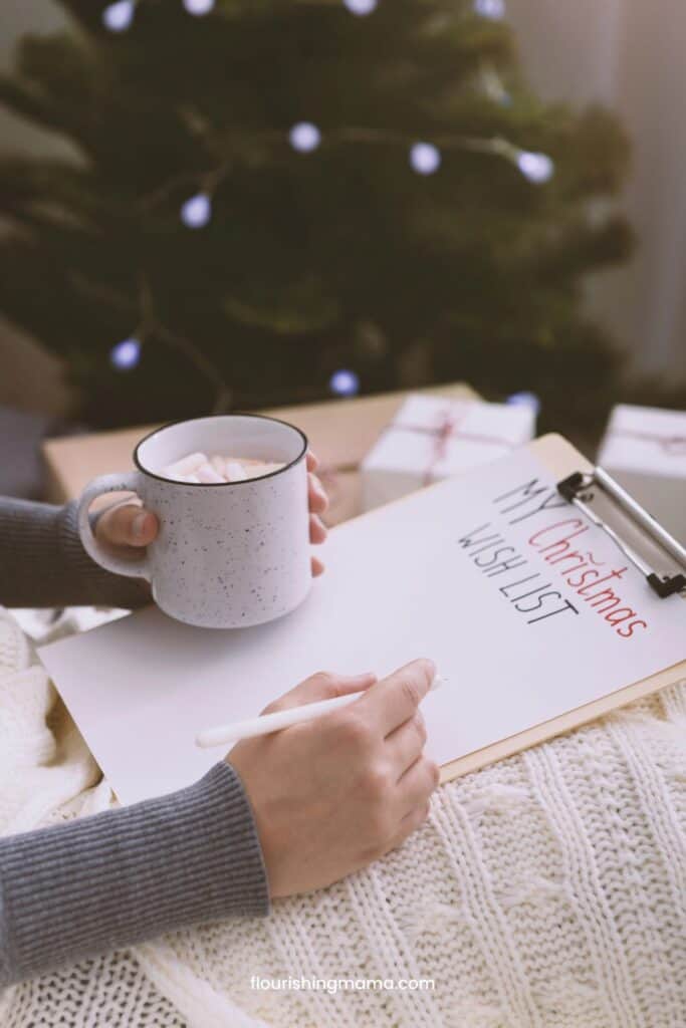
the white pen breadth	0.009 m.
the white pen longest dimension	0.140 m.
